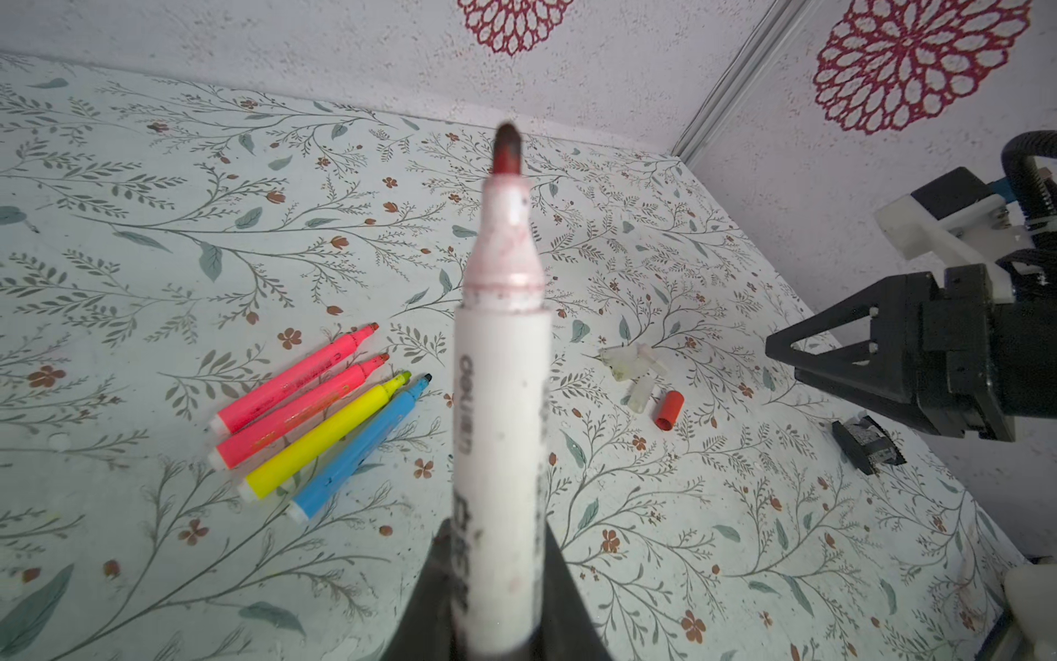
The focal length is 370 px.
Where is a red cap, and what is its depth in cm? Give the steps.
Pixel: (673, 400)
Edge pixels: (662, 429), (678, 391)
Span in the image = sqrt((678 - 662)^2 + (429 - 391)^2) = 41 px
Real span: about 3.8 cm
Distance = focal length * real span / span in the image = 370 * 3.8 / 41 = 34.3 cm
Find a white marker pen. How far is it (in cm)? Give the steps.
Pixel: (501, 318)
Edge pixels: (454, 391), (544, 393)
Span in the image = sqrt((544 - 454)^2 + (393 - 391)^2) = 90 px
Real span: about 1.3 cm
Distance = focal length * real span / span in the image = 370 * 1.3 / 90 = 5.3 cm
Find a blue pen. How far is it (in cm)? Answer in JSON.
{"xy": [321, 489], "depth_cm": 22.0}
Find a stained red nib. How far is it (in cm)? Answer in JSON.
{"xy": [508, 139], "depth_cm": 5.6}
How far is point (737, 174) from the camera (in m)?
0.709
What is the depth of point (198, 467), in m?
0.219
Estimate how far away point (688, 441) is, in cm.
35.0
